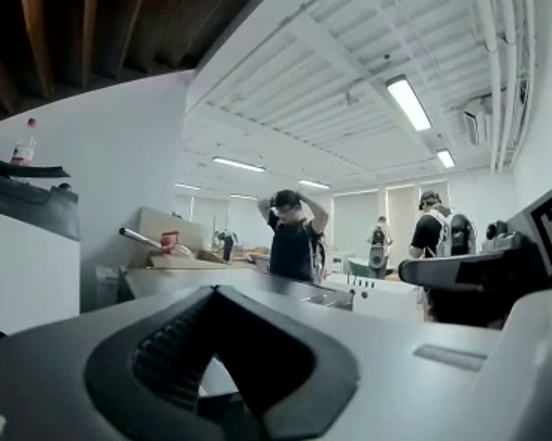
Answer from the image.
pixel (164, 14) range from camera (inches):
34.1
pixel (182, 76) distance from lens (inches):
67.5
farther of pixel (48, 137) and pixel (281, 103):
pixel (281, 103)
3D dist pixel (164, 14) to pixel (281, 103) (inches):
78.7
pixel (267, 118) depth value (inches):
121.9
